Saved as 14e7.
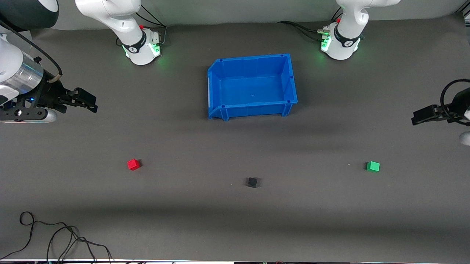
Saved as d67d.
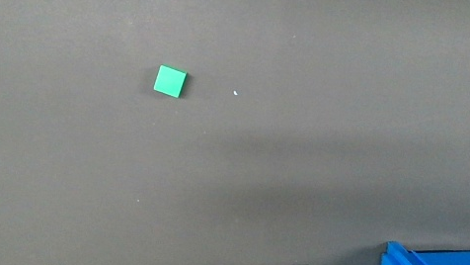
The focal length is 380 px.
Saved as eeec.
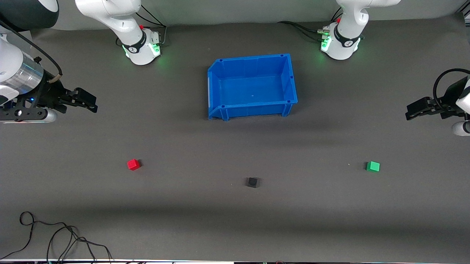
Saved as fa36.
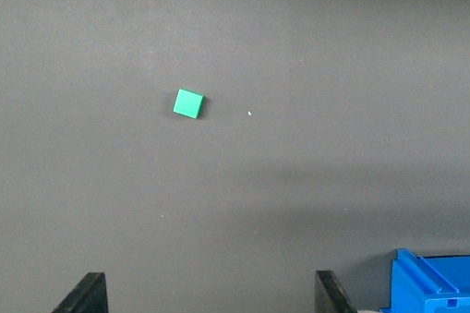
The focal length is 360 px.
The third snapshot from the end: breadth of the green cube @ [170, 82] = 4.1 cm
